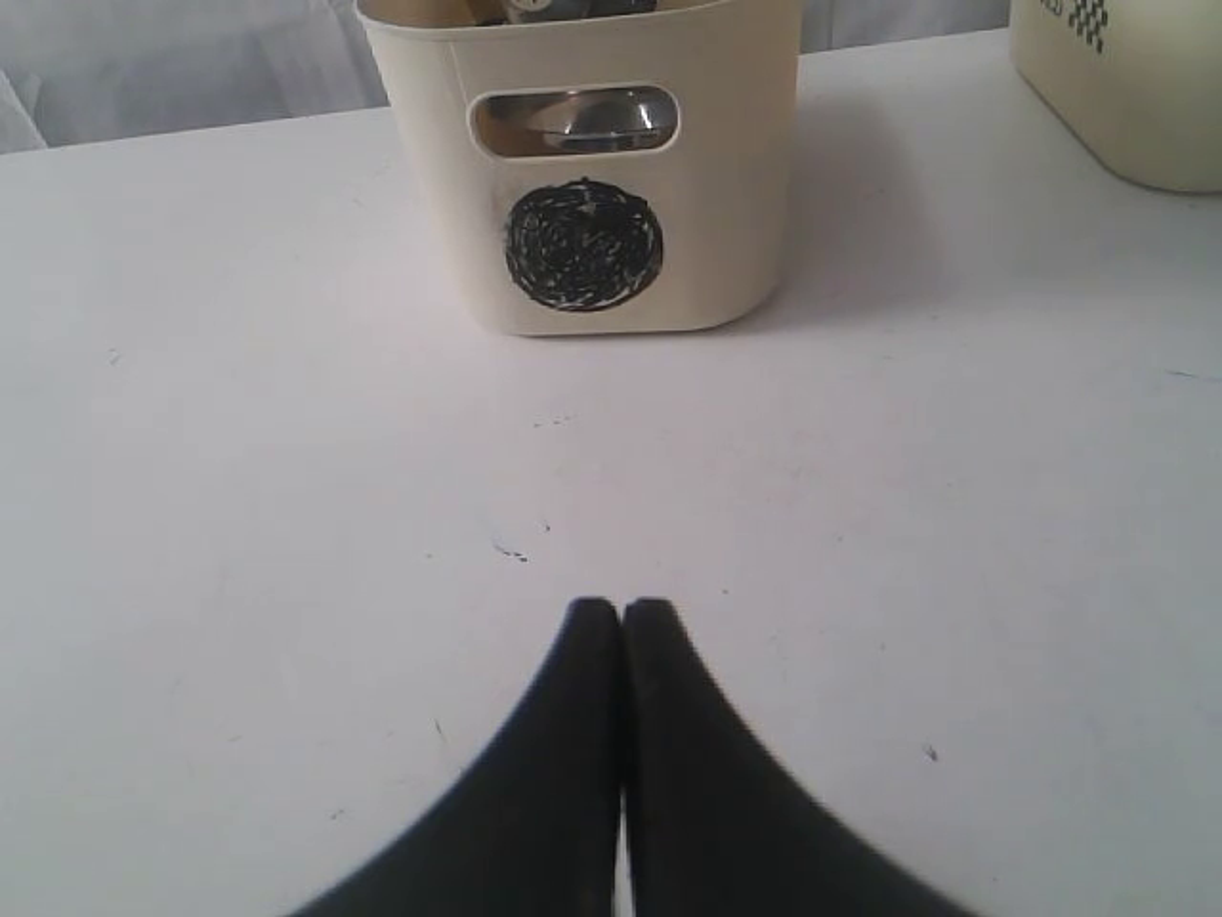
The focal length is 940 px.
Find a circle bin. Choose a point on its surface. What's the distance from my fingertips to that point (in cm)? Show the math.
Where the fingertips would meet: at (620, 667), depth ≈ 12.0 cm
Circle bin: at (600, 161), depth ≈ 36.2 cm
Ahead = object depth - fingertip depth = 36.2 - 12.0 = 24.2 cm
Right of the fingertips ≈ -0.4 cm
Down from the fingertips ≈ -13.0 cm
Distance = sqrt(ahead^2 + right^2 + down^2) = sqrt(24.2^2 + (-0.4)^2 + (-13.0)^2) = 27.5 cm
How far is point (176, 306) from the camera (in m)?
0.50
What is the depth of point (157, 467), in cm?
39.4
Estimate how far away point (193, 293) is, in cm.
50.8
